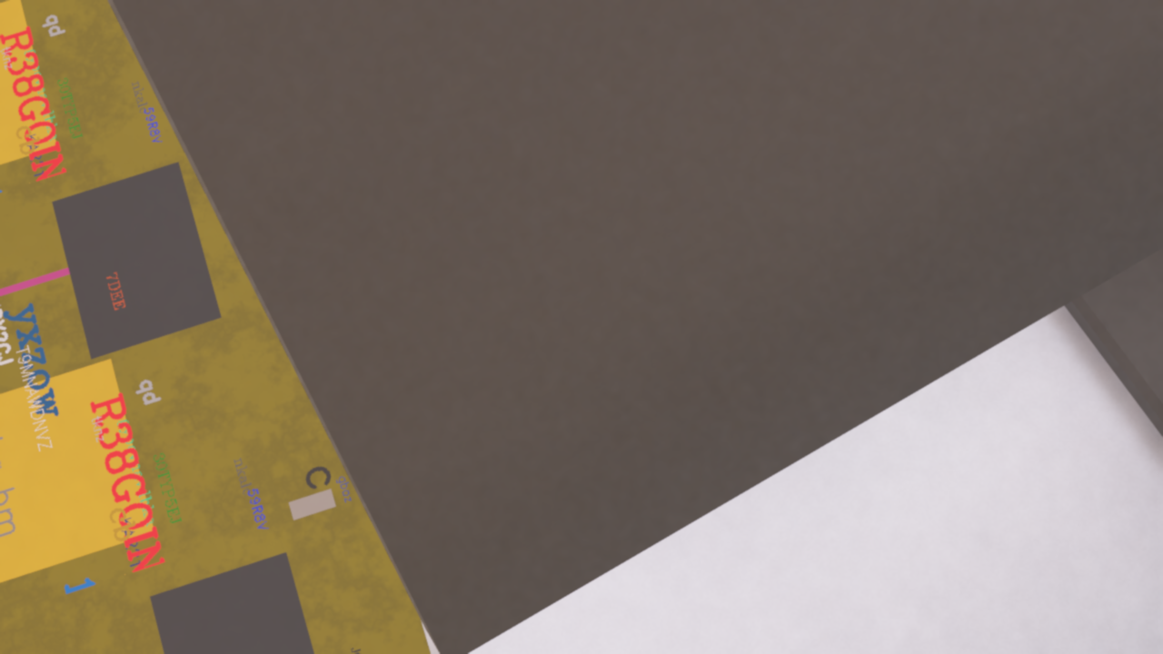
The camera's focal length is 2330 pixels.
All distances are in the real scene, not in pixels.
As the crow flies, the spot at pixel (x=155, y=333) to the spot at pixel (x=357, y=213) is one hundred six centimetres.
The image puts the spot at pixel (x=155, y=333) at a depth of one hundred thirty-one centimetres.
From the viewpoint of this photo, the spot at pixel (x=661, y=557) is fifty-four centimetres away.
